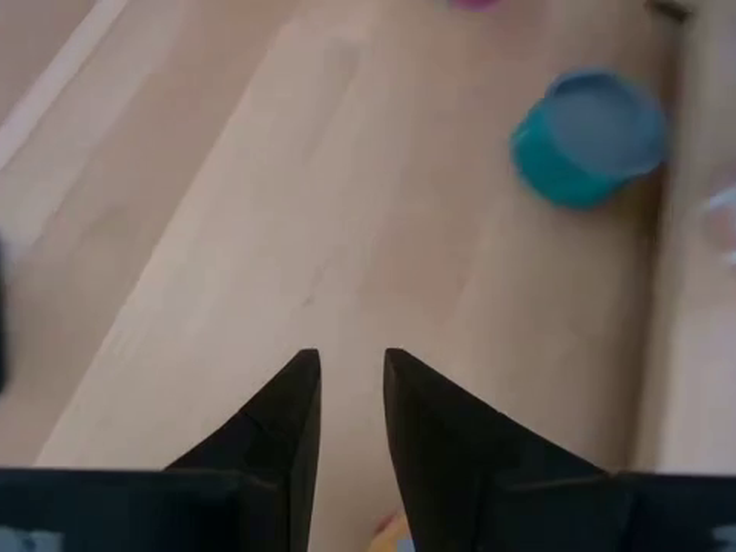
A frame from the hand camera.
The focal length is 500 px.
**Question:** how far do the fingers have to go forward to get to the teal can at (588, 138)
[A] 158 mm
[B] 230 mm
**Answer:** A

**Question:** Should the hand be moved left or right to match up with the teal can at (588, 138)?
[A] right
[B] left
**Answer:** A

